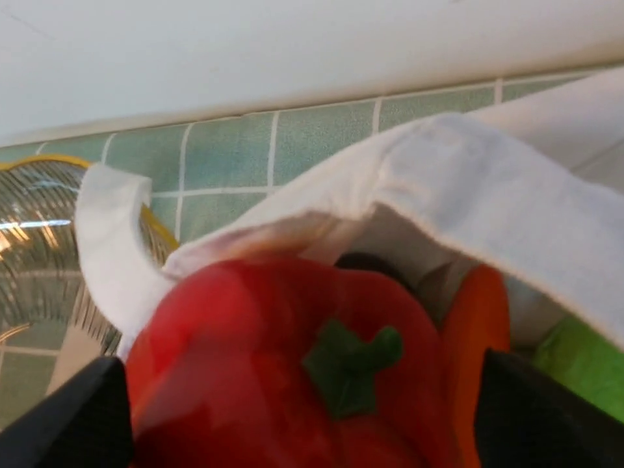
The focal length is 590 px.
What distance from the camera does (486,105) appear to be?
0.23 metres

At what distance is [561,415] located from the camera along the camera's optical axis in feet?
0.28

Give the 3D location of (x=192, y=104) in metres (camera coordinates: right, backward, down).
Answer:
(-0.057, -0.279, -0.062)

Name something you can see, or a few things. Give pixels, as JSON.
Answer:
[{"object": "red bell pepper", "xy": [244, 364]}]

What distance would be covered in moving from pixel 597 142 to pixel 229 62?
14.0cm

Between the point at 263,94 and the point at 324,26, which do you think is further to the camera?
the point at 263,94

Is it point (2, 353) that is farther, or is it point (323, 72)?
point (2, 353)

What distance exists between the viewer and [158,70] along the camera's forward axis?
0.25 metres

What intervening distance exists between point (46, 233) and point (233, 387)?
0.814ft

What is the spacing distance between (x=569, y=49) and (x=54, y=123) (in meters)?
0.25

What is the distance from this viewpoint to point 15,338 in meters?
0.30

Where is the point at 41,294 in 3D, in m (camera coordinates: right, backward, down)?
(-0.140, -0.297, 0.032)

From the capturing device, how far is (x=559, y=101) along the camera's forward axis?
0.683ft

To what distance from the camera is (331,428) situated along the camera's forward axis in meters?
0.09

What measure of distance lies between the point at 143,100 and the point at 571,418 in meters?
0.24

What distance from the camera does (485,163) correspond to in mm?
145

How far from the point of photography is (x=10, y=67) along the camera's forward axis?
0.26m

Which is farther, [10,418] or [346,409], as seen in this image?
[10,418]
